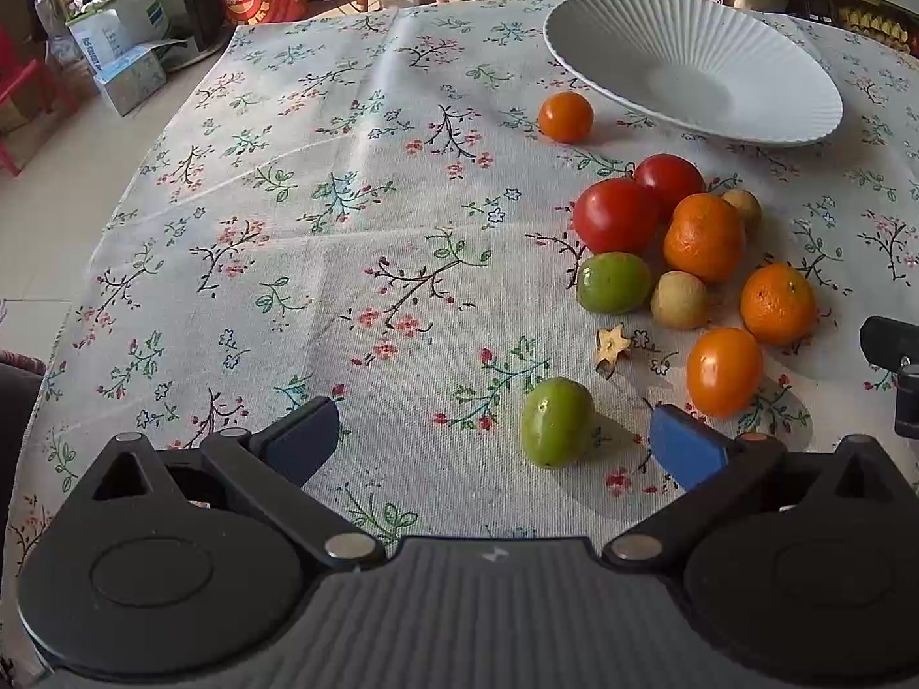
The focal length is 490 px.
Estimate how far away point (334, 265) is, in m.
0.23
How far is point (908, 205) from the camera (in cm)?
23.4
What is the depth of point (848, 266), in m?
0.21
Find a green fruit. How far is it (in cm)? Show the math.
Location: (612, 282)
Edges: (576, 283), (654, 283)
Size in the image = 654 − 576 = 78 px
True size ≈ 3.4 cm
Distance from the camera = focal length × true size ÷ size in the image = 490 × 3.4 ÷ 78 = 21.4 cm
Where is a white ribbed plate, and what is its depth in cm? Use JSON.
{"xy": [692, 62], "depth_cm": 31.5}
